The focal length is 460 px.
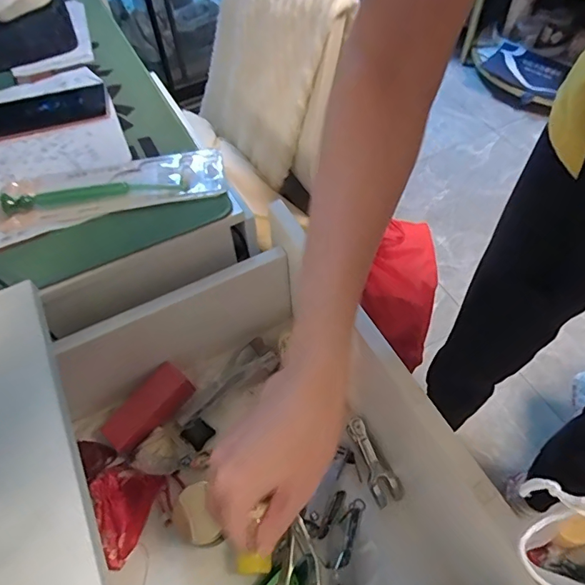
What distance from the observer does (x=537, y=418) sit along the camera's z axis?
1083 mm

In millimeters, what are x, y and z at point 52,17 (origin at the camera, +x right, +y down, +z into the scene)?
(-390, -446, 731)

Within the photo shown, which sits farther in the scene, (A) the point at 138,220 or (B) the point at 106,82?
(B) the point at 106,82

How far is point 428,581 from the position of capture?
0.401 m

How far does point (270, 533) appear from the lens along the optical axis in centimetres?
28.9

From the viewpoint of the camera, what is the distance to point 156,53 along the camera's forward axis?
65.22 inches

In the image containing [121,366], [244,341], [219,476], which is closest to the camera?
[219,476]

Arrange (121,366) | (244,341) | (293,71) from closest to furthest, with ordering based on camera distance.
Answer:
(121,366) < (244,341) < (293,71)

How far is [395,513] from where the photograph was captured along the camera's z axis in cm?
42.9

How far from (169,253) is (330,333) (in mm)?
235

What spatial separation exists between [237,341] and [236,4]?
0.486 metres

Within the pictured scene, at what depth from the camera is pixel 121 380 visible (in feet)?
1.585

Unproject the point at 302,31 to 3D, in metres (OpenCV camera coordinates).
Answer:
(0.012, -0.328, 0.574)

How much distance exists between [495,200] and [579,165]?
126.3 centimetres

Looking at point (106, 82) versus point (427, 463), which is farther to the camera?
point (106, 82)

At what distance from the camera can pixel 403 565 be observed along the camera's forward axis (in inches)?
16.08

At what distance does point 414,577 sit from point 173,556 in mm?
216

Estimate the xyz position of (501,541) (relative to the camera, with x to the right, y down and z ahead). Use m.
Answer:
(0.181, 0.217, 0.404)

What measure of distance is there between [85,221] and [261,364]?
0.233m

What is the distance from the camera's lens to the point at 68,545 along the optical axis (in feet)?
0.929

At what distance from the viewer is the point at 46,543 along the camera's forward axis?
0.280 metres

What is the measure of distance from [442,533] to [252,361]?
243mm
